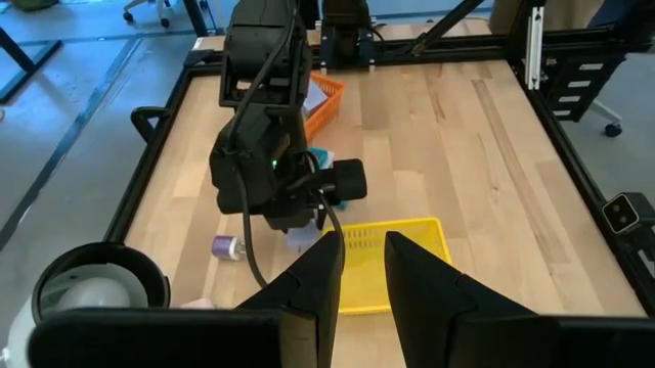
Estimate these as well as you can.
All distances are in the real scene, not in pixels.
how far apart pixel (147, 59) and pixel (142, 100) Answer: 0.5m
Order pixel (147, 59) and pixel (193, 119) by distance to the camera: which is closest? Answer: Pixel (193, 119)
Which is at a greater distance from the camera, pixel (142, 100) or pixel (604, 257)? Answer: Pixel (142, 100)
I need to know: is pixel (48, 118) nearer the camera than pixel (105, 287) is? Answer: No
how far away is pixel (105, 140) from the camera in this shot Answer: 2.0m
